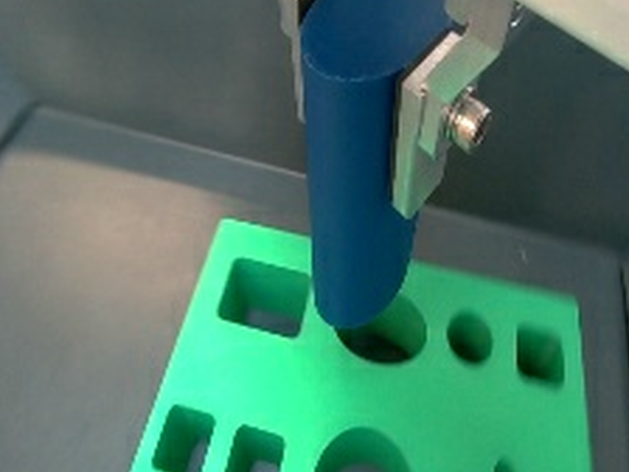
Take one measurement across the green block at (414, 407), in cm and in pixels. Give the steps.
Actual span ≈ 23.5 cm
Opposite edges: (155, 407), (585, 407)
Span in pixels = 585 - 155 = 430 px
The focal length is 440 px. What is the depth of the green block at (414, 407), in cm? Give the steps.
Distance = focal length · actual span / span in pixels = 440 · 23.5 / 430 = 24.0 cm
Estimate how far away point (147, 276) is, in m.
0.336
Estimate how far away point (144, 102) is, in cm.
38.8
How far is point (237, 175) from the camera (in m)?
0.382
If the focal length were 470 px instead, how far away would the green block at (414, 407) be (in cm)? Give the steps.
Distance = focal length · actual span / span in pixels = 470 · 23.5 / 430 = 25.7 cm
